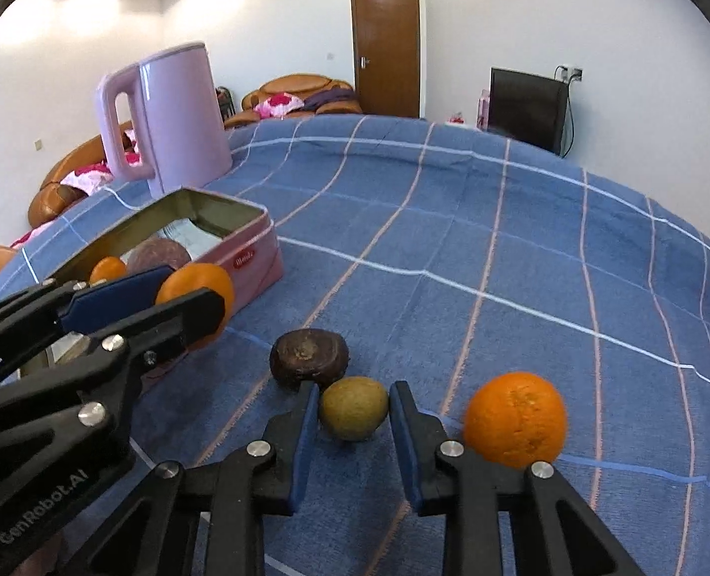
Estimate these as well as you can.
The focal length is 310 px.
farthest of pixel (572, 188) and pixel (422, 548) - pixel (572, 188)
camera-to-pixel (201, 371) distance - 6.0 inches
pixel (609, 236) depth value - 8.6 inches
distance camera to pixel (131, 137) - 84.2 inches
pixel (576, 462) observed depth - 3.9 inches
